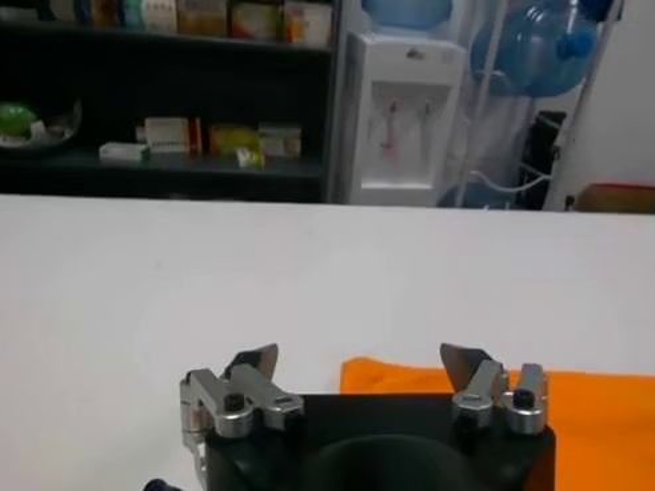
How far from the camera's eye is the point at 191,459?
0.707ft

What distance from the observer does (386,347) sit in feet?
0.952

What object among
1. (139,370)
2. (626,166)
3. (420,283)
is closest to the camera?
(139,370)

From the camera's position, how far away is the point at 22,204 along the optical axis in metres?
0.429

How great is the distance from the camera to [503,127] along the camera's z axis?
1.725 metres

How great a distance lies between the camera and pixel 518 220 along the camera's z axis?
0.471 meters

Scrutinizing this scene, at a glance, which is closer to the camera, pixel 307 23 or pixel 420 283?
pixel 420 283

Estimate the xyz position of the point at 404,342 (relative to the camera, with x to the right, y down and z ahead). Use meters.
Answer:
(0.053, 0.066, 0.297)

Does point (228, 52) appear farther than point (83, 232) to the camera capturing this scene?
Yes

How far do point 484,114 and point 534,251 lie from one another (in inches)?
56.72

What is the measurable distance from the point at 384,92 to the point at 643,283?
99.0 centimetres

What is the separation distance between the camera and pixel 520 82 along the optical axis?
126.8 cm

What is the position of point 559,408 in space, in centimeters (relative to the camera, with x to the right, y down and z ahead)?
(13.7, 9.7, 25.1)

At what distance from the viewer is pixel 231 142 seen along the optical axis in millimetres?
1530

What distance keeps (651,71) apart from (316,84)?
1.325m

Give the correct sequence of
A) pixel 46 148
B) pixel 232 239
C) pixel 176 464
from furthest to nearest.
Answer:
pixel 46 148, pixel 232 239, pixel 176 464

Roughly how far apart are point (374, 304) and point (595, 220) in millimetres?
320

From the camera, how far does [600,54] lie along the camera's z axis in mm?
1245

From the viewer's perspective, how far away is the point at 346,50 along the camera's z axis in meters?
1.400

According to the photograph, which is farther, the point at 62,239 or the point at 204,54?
the point at 204,54

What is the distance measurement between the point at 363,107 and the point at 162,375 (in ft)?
3.674

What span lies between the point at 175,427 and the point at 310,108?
147.2 centimetres

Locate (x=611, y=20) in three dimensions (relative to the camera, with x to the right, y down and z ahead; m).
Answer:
(0.816, -0.644, 1.219)
